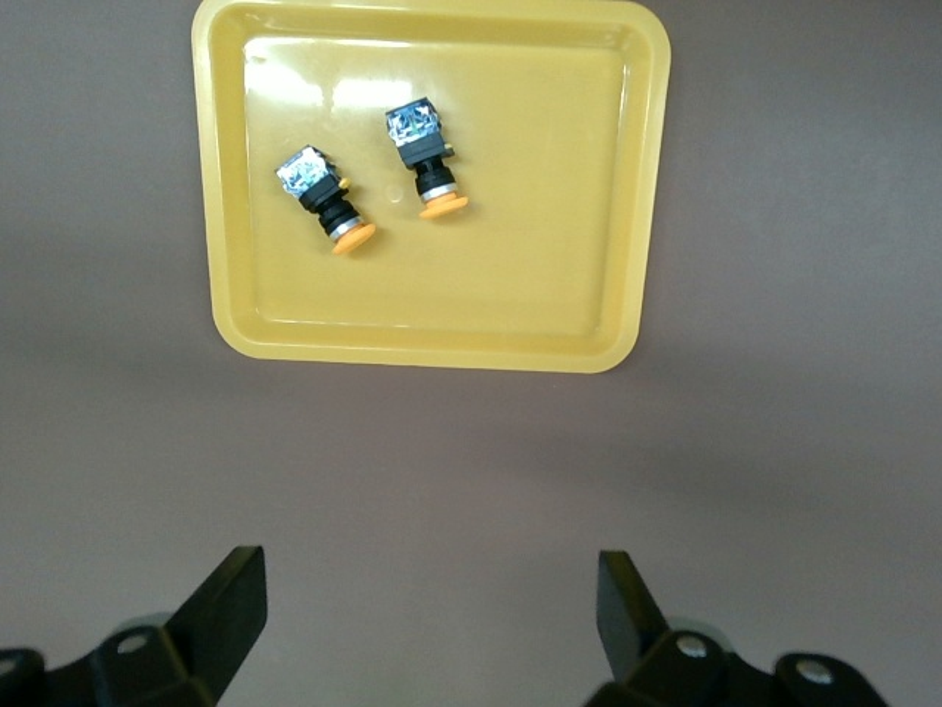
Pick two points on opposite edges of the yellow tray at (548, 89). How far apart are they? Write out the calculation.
Physical size ≈ 33.7 cm
Edge pixels: (203, 186), (654, 186)
Size in pixels = 654 - 203 = 451 px
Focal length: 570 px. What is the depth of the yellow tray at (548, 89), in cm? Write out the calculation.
Distance = focal length × physical size / size in pixels = 570 × 33.7 / 451 = 42.6 cm
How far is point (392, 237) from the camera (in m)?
0.46
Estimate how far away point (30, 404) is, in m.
0.50
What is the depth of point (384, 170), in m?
0.44
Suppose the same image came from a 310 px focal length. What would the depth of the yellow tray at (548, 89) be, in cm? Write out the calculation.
Distance = focal length × physical size / size in pixels = 310 × 33.7 / 451 = 23.2 cm
